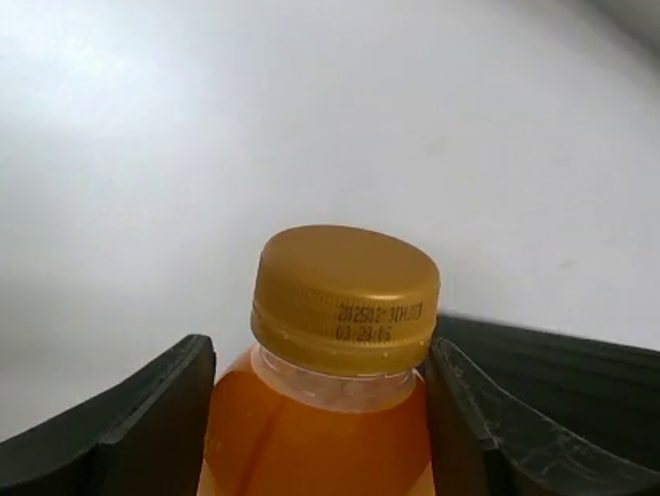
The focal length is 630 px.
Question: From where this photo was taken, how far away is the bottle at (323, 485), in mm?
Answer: 118 mm

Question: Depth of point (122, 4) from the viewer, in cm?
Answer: 35.7 cm

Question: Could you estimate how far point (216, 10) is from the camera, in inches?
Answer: 15.3 in

